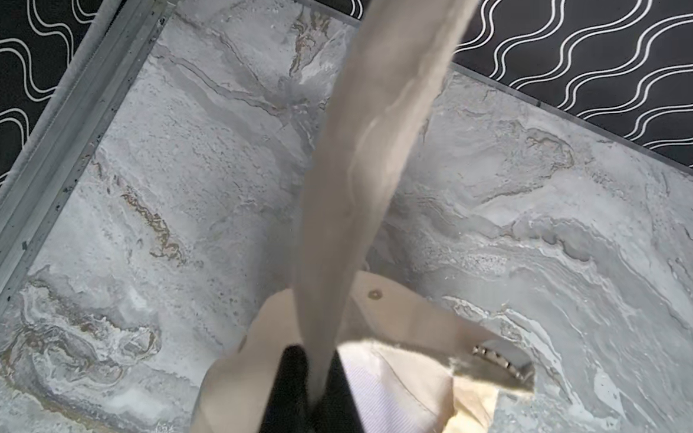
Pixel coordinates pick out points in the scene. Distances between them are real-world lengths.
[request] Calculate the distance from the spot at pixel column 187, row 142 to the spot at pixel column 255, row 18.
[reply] 13.1 centimetres
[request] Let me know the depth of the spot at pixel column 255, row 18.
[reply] 34.9 centimetres
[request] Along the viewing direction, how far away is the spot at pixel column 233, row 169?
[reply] 32.4 centimetres
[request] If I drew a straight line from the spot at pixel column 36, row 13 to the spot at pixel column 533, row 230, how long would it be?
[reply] 45.9 centimetres
